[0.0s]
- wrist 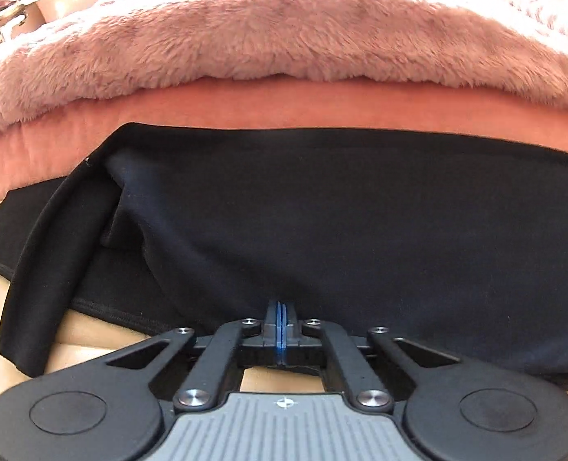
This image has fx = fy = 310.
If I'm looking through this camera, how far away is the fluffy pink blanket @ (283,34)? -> 0.239 metres
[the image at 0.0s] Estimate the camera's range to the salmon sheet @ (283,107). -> 0.268 metres
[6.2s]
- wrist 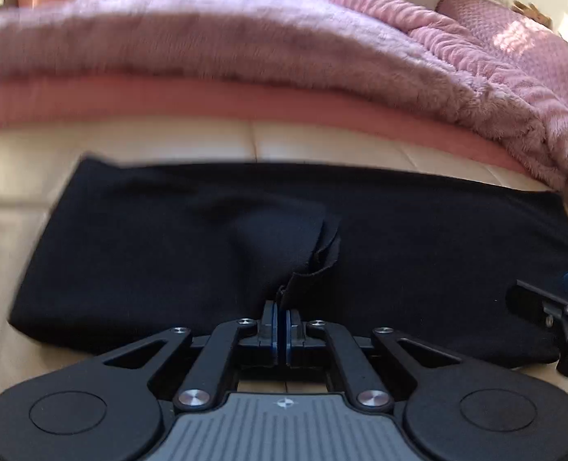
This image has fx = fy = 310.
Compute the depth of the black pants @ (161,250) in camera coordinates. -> 0.175 metres
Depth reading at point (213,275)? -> 0.170 metres
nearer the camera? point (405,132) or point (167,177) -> Point (167,177)
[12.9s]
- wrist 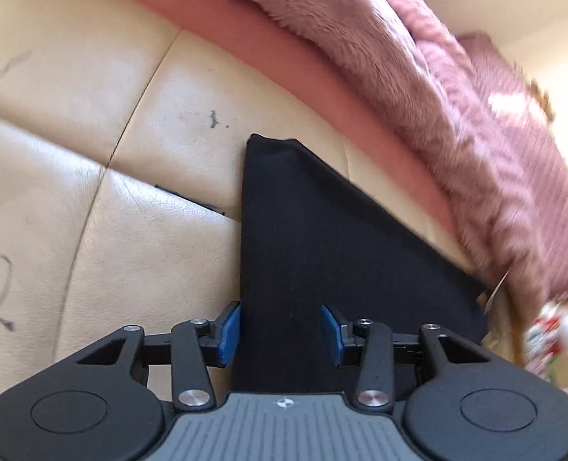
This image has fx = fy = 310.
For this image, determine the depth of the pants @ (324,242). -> 0.209 metres
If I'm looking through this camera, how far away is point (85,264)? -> 0.114 metres
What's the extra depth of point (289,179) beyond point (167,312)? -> 0.067 metres
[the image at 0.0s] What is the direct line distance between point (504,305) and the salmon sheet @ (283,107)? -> 0.244 metres
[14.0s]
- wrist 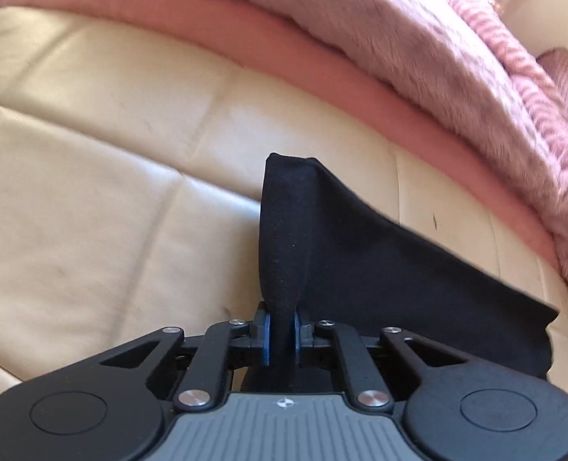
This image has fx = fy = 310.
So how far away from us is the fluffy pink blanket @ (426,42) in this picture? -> 0.293 metres
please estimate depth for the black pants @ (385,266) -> 0.206 metres
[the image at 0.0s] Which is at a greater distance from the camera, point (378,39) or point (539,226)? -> Point (378,39)
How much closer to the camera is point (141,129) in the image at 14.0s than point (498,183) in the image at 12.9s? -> 0.298 metres
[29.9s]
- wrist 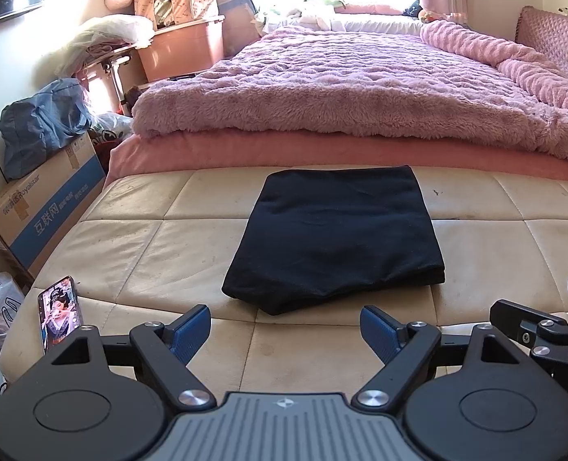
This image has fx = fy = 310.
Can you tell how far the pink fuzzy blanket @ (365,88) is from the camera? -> 0.538 metres
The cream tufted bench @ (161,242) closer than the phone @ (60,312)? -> No
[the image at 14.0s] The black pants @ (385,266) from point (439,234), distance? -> 0.136 metres
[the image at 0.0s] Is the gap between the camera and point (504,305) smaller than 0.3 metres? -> Yes
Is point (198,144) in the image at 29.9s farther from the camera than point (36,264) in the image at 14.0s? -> Yes
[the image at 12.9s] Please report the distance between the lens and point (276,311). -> 0.166 metres
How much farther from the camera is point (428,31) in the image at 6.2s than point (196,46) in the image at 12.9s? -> 0.726 metres
